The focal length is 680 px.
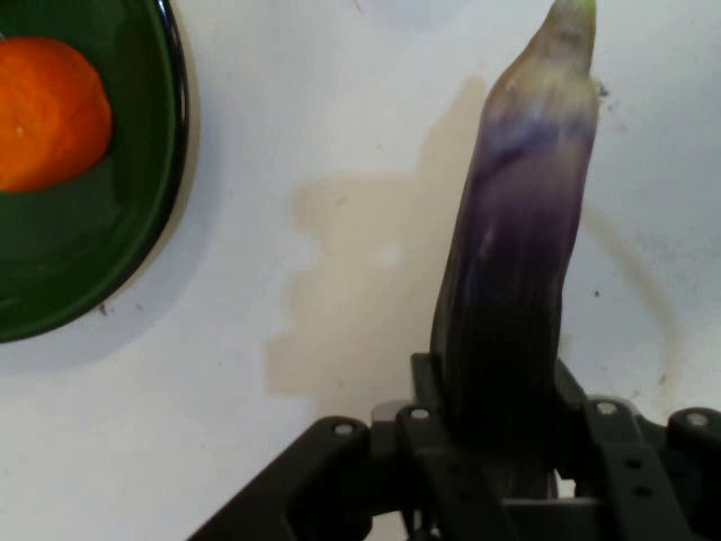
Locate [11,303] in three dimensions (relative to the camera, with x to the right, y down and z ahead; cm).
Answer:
(-15.9, 1.6, 31.4)

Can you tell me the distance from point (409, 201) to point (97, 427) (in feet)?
0.649

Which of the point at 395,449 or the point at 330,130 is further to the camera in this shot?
the point at 330,130

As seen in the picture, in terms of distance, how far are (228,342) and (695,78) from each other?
24.0 cm

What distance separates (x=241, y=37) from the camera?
293 mm

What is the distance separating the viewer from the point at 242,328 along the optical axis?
33.2 centimetres

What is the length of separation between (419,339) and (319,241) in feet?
0.221

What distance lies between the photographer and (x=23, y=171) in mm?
263

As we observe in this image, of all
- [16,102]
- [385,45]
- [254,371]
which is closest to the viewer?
[16,102]

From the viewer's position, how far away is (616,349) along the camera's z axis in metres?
0.322

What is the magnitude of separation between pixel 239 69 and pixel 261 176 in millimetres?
47

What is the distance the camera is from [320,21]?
28.9cm

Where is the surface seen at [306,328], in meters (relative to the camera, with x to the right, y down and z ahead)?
(-0.026, 0.029, 0.330)

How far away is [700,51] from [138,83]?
0.236 metres

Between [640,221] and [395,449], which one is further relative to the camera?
[640,221]

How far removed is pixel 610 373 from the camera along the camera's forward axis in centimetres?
32.6

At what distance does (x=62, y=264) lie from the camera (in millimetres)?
317

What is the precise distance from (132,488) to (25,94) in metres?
0.210

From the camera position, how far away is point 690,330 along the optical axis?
318 mm

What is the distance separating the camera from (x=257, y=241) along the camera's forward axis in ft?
1.046

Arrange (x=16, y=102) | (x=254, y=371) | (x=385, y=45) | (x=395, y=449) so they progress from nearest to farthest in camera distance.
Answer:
(x=395, y=449) < (x=16, y=102) < (x=385, y=45) < (x=254, y=371)

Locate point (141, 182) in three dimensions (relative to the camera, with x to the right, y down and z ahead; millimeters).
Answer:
(-97, -39, 302)
